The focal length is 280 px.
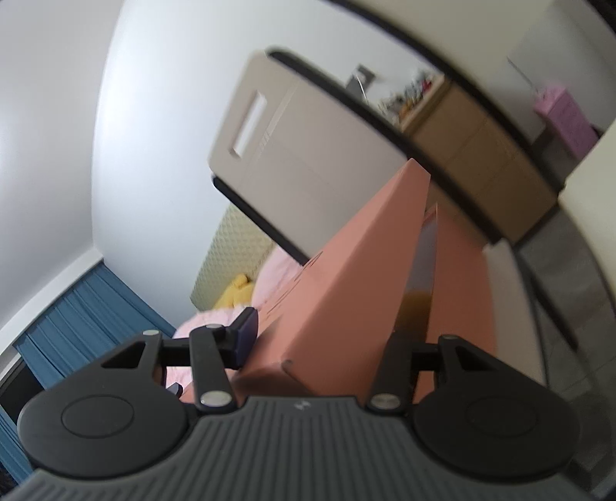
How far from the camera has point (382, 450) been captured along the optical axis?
0.136ft

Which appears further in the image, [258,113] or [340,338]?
[258,113]

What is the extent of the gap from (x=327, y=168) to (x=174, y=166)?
61.79 inches

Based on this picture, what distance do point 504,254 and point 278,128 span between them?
0.424 m

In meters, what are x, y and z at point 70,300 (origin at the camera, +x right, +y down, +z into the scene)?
(-2.592, 0.580, 2.452)

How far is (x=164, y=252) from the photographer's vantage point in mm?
2234

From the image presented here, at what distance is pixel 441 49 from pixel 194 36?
149.3cm

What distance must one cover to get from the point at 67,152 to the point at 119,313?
6.031ft

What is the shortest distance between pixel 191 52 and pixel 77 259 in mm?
2746

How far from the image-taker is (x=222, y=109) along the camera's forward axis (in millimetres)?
1373

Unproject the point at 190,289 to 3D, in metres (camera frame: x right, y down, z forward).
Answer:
(-0.928, 0.339, 2.323)

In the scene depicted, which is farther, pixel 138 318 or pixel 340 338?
pixel 138 318

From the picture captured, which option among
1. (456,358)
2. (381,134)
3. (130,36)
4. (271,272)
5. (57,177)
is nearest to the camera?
(456,358)

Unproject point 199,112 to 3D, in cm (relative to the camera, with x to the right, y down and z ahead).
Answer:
(-56.8, -77.6, 143.7)

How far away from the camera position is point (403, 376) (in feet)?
0.214

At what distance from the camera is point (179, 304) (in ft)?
8.407

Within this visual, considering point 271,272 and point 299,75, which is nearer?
point 299,75

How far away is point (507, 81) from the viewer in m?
0.805

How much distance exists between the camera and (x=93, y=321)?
2503mm

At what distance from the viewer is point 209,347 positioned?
0.274ft

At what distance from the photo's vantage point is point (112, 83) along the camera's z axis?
1.550m

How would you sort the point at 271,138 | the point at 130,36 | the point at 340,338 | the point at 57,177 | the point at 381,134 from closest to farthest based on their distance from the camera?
the point at 340,338 < the point at 381,134 < the point at 271,138 < the point at 130,36 < the point at 57,177

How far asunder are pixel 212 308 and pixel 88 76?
2.124 m
